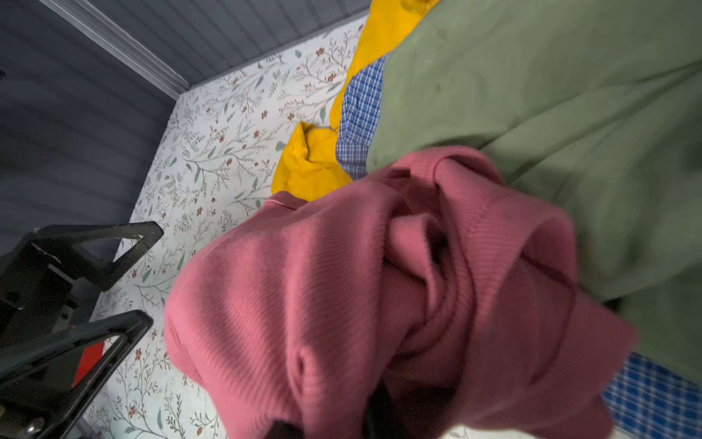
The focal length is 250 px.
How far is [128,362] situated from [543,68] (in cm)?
64.4

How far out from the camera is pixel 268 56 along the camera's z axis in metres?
0.52

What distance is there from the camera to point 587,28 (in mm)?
116

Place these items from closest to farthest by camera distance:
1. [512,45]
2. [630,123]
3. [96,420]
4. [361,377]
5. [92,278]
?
1. [361,377]
2. [630,123]
3. [512,45]
4. [92,278]
5. [96,420]

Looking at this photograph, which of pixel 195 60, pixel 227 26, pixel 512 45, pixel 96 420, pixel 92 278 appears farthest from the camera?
pixel 195 60

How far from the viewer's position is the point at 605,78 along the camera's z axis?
0.10 metres

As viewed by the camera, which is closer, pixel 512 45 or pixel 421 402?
pixel 421 402

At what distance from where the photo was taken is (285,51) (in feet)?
1.63

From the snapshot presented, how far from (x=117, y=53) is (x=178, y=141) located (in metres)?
0.26

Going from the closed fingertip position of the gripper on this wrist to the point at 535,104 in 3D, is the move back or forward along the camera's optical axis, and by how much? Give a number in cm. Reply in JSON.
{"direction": "forward", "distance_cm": 3.1}

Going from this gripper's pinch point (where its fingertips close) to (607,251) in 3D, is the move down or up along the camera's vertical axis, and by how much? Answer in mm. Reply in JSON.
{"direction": "up", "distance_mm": 38}

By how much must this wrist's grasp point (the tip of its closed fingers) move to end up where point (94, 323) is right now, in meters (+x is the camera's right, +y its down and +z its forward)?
(-0.134, 0.007, 0.042)

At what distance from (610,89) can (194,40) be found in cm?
74.1

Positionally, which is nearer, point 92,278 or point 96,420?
point 92,278

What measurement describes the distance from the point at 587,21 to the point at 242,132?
1.584 ft

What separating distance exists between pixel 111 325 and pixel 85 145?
2.160ft

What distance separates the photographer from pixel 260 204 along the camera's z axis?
0.39 meters

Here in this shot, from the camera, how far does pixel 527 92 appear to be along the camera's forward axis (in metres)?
0.13

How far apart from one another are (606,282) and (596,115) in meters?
0.06

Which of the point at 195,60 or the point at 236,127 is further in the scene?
the point at 195,60

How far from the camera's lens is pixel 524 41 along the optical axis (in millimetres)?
133

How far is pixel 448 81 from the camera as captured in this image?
0.16 metres

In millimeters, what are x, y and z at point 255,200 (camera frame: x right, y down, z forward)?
(-138, -21, 403)

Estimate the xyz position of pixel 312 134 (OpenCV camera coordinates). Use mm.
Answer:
(-38, -106, 352)

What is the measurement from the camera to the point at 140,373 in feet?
1.33

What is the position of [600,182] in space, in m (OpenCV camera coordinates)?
(0.097, -0.011, 0.091)

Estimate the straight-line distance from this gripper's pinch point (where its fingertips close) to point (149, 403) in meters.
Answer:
0.46
